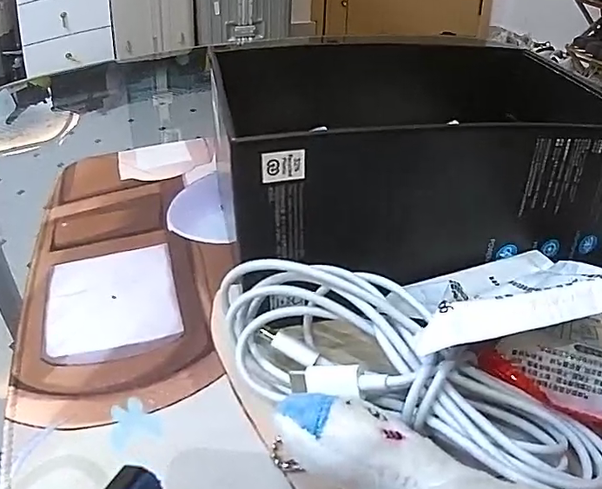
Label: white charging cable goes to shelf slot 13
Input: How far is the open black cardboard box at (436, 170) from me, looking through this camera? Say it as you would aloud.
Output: Seventeen centimetres
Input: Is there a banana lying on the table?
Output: No, there isn't.
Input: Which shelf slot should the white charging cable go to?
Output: It should go to shelf slot 13.
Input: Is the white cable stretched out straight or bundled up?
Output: The white cable is bundled up in loops.
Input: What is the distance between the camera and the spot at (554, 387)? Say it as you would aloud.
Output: Fifteen centimetres
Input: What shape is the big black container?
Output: It is a rectangular box.
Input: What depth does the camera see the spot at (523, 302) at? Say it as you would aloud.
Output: Thirteen centimetres
